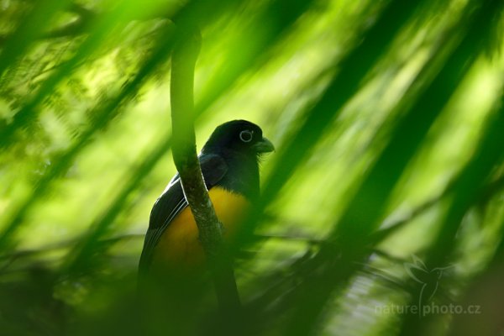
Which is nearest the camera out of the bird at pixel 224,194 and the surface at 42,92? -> the surface at 42,92
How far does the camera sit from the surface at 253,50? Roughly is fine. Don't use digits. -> twenty-seven centimetres
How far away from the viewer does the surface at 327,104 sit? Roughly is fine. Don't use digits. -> twenty-seven centimetres
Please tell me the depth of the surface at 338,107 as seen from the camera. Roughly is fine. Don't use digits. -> twenty-seven centimetres
